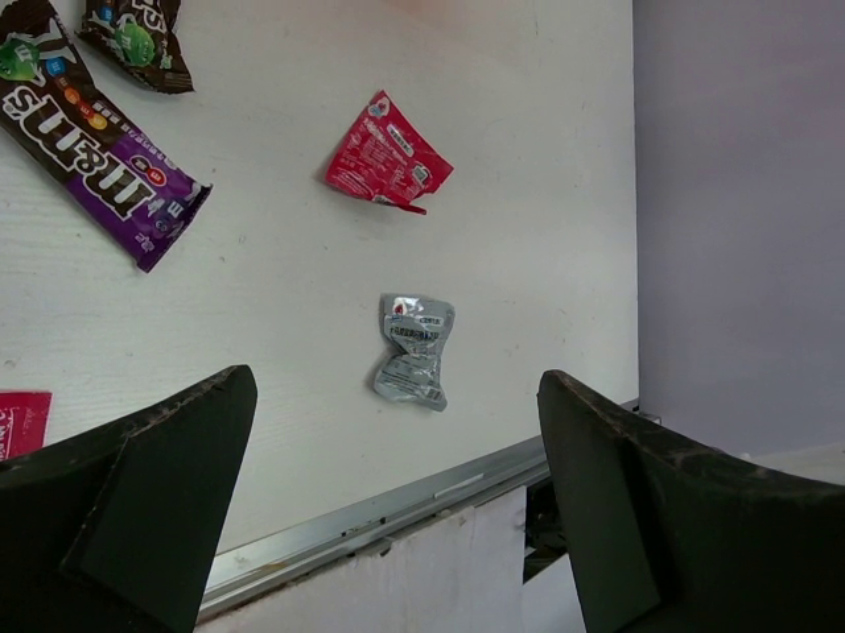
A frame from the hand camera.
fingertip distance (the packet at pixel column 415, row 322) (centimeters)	28.4
